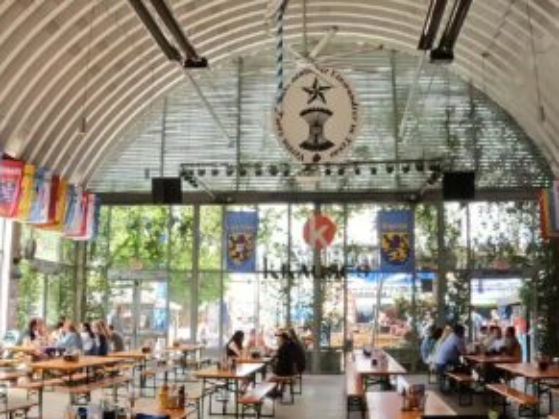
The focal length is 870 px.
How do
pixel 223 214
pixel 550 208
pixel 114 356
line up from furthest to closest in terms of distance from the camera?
pixel 223 214, pixel 550 208, pixel 114 356

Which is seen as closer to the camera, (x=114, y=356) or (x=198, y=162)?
(x=114, y=356)

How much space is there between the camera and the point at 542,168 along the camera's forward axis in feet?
73.5

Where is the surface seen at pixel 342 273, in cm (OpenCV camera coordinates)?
(153, 157, 2145)

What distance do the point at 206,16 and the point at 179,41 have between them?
694 centimetres

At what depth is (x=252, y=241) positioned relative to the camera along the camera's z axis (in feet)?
71.5

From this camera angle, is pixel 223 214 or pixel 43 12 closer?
pixel 43 12

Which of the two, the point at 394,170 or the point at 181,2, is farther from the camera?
the point at 394,170

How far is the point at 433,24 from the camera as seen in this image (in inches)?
459

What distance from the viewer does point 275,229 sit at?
2321cm

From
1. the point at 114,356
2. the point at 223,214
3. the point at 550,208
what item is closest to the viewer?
the point at 114,356

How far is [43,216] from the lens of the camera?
64.3ft

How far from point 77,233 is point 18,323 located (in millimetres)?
2633

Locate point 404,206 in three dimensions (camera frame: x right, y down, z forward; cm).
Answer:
(320, -8, 2269)

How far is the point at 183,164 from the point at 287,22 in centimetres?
477

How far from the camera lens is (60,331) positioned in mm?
17101

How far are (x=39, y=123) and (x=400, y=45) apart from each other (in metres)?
8.68

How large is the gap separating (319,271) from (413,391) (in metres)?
13.9

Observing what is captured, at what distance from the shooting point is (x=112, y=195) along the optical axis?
23.9m

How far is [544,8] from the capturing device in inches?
640

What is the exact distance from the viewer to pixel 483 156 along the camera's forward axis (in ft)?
73.7

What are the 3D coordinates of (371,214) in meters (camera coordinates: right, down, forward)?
(2.39, 0.12, 22.97)

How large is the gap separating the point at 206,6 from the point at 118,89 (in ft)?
12.3
